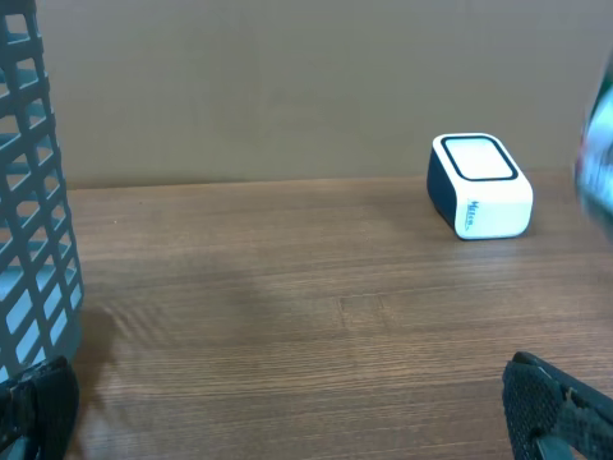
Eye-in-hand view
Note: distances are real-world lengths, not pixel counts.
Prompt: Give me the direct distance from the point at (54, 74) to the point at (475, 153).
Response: 54.7 cm

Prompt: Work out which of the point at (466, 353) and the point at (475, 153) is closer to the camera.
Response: The point at (466, 353)

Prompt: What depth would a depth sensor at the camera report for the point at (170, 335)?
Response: 34.4 cm

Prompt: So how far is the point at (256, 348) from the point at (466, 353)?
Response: 16.7 cm

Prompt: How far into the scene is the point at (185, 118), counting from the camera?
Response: 57.6 cm

